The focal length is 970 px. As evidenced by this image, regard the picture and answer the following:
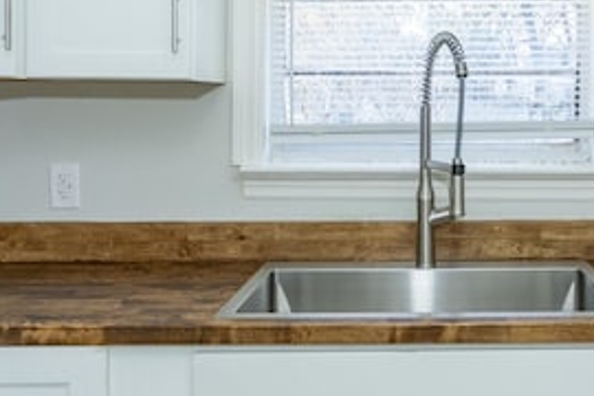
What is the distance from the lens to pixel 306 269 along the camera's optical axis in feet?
7.66

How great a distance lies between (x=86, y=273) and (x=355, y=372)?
81 cm

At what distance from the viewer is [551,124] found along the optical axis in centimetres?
235

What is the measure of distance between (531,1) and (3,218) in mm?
1410

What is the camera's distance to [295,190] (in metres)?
2.42

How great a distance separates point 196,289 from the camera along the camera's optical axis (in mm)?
2099

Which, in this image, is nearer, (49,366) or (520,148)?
(49,366)

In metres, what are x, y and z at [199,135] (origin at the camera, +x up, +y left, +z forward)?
(0.16, 0.24, 2.45)

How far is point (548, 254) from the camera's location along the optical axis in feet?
7.68

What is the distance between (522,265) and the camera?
7.56 feet

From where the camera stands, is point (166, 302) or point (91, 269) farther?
point (91, 269)

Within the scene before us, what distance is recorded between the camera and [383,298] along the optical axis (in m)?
2.35

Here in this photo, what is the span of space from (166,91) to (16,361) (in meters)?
0.84

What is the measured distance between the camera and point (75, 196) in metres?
2.49

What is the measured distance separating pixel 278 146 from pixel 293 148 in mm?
39

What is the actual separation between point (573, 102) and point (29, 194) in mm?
1365

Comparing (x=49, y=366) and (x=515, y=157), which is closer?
(x=49, y=366)

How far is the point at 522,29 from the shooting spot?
235 centimetres

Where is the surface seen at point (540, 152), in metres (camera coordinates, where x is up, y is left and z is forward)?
(0.11, -0.61, 2.38)

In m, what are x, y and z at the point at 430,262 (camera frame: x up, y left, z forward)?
(-0.15, -0.32, 2.29)
